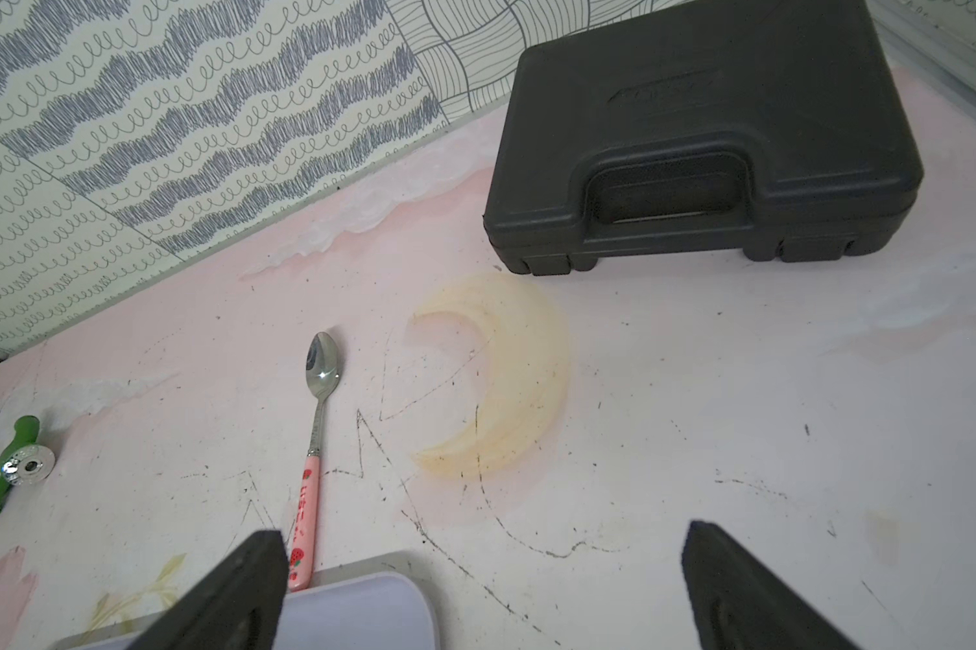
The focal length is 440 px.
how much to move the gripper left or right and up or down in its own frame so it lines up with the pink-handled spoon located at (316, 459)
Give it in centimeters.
Move 12.6 centimeters to the left and 15.8 centimeters down.
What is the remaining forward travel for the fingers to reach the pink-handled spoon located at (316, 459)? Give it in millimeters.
Around 183 millimeters forward.
